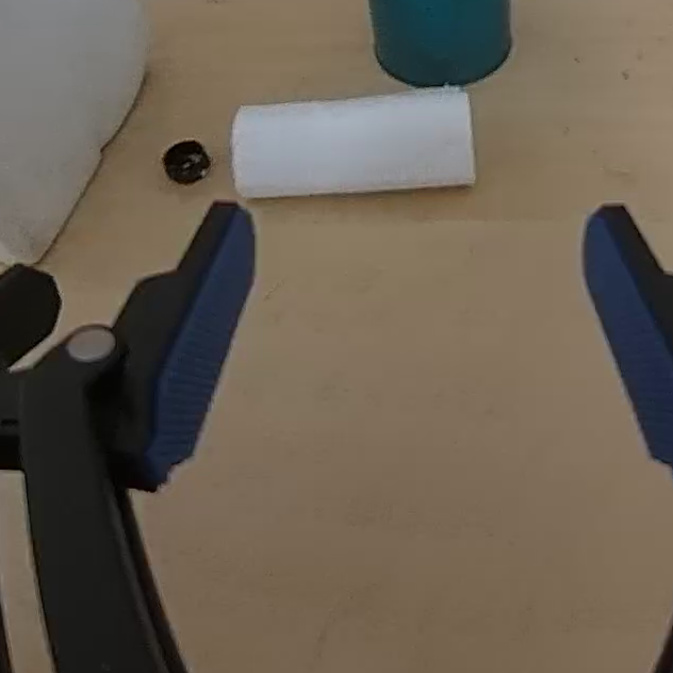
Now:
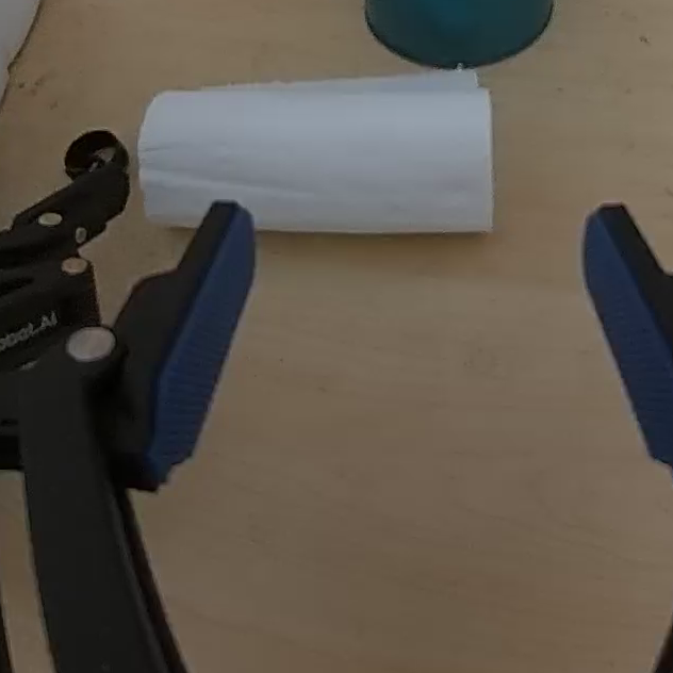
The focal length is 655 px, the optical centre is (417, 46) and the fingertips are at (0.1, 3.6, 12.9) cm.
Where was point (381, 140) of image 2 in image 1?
[396, 127]
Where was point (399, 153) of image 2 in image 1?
[409, 135]
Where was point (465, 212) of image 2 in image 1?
[454, 172]
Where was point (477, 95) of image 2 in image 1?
[460, 101]
